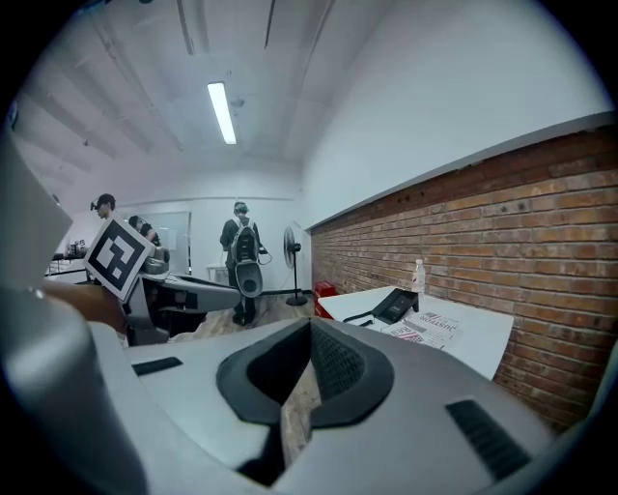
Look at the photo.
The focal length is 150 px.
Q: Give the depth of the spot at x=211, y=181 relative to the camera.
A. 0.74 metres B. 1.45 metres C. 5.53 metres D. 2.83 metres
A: D. 2.83 metres
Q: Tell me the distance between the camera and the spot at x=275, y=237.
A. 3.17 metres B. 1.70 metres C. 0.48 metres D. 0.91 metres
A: A. 3.17 metres
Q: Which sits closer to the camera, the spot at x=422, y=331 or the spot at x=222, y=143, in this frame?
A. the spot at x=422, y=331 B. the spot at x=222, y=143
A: A. the spot at x=422, y=331
